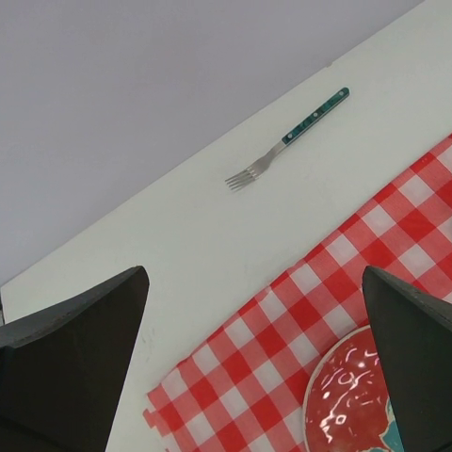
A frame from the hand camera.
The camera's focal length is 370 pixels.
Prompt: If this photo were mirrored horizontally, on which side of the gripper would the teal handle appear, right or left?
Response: Left.

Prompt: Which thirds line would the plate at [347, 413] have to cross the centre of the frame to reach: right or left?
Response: Left.

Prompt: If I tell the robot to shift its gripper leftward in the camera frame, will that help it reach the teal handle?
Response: No.

